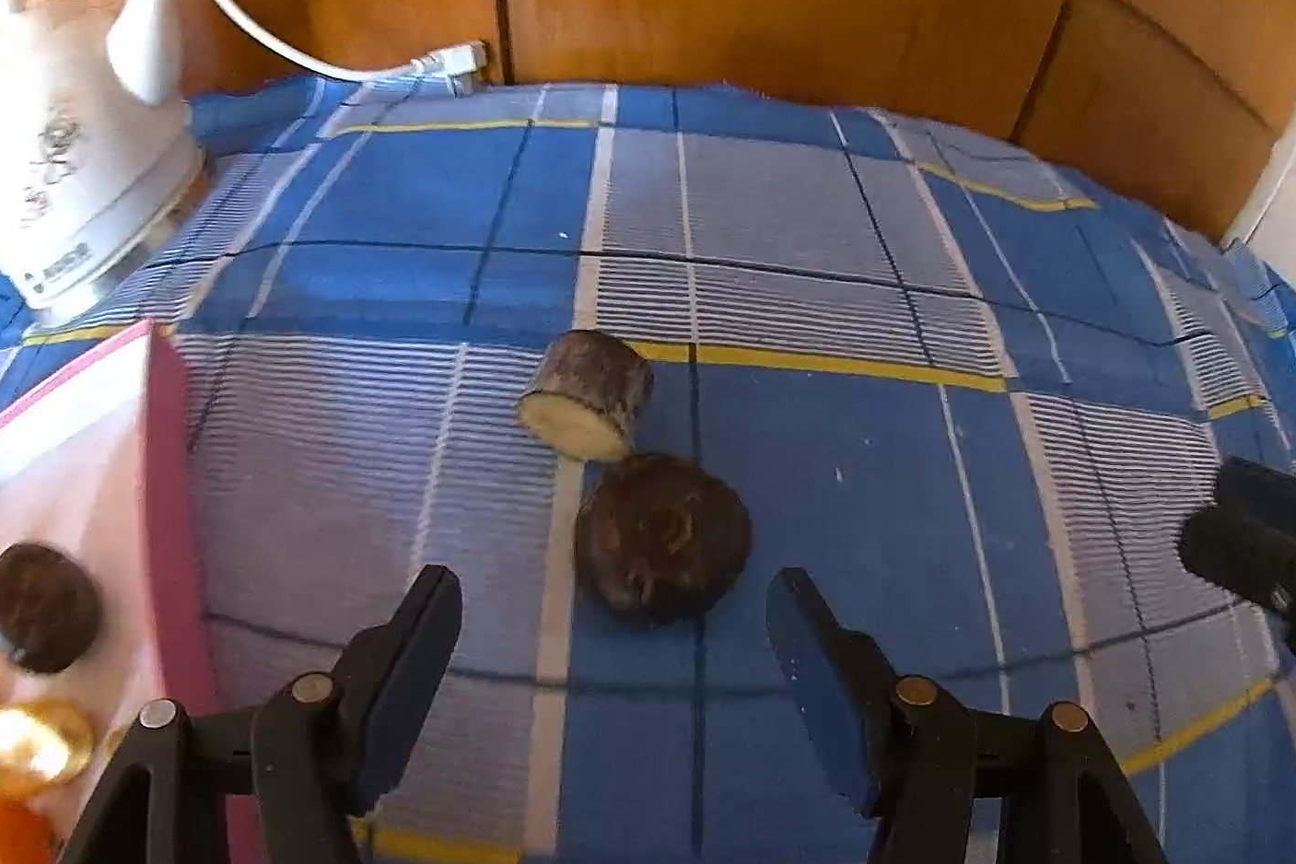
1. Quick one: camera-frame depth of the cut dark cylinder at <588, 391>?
Approx. 14.2 cm
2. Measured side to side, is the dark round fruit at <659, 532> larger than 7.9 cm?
Nope
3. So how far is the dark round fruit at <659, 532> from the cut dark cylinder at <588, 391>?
Approx. 3.9 cm
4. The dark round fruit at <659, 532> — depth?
Approx. 13.1 cm
